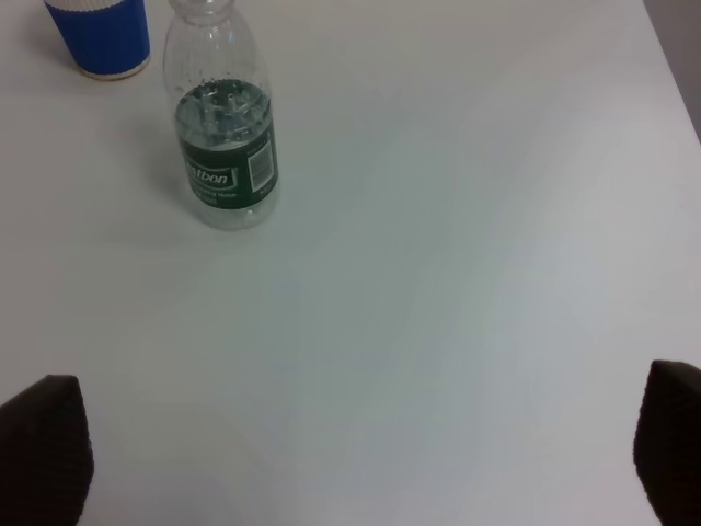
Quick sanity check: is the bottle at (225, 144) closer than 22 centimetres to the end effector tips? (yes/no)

No.

